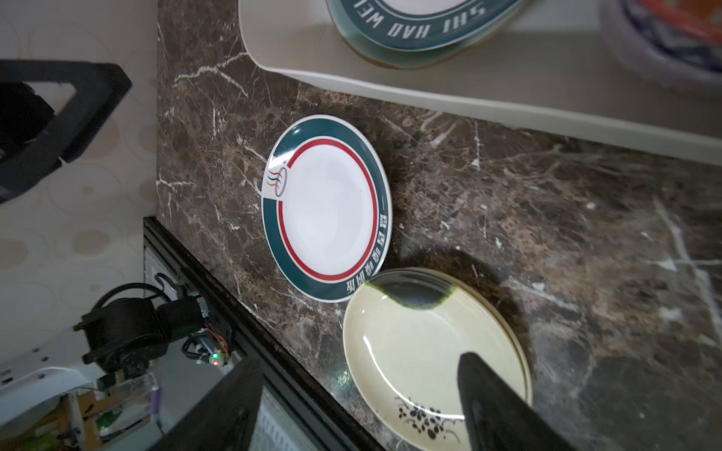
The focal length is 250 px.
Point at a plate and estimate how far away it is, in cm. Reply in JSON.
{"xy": [324, 191], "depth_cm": 27.5}
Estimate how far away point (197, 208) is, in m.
0.454
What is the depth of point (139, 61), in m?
0.506
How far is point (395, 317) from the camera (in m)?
0.236
